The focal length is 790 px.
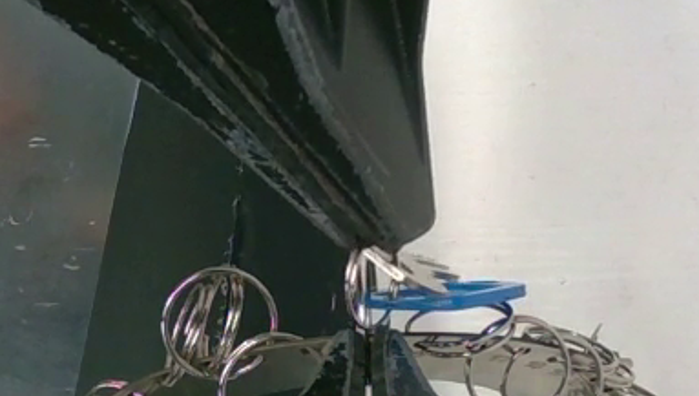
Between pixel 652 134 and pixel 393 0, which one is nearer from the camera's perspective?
pixel 393 0

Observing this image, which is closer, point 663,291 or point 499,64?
point 663,291

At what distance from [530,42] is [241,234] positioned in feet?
0.596

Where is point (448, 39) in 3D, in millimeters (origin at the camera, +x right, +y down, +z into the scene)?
(53, -85, 429)

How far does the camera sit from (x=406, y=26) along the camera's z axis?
12.6cm

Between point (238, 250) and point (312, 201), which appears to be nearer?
point (312, 201)

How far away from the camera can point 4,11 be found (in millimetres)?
488

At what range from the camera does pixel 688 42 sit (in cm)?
40.5

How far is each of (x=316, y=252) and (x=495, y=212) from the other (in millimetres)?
87

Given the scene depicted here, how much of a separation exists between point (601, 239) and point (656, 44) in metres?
0.119

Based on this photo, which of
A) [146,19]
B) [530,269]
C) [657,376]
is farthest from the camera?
[530,269]

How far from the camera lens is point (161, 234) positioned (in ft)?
1.287

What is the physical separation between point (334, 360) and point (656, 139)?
0.990ft

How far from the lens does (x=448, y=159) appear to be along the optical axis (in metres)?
0.391

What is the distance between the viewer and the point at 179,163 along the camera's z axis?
0.412 meters

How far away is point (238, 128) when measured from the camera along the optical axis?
112mm

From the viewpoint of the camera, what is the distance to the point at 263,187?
15.64 inches

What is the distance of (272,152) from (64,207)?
326 millimetres

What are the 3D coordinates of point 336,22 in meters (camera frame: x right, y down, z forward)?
(-0.002, -0.024, 0.109)

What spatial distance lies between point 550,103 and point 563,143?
25 mm

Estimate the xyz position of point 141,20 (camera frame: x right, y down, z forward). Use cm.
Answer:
(-2.5, -2.1, 9.8)

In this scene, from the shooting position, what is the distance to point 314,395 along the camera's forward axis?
107mm

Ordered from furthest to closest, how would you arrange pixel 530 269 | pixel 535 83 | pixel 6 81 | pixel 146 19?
pixel 6 81, pixel 535 83, pixel 530 269, pixel 146 19
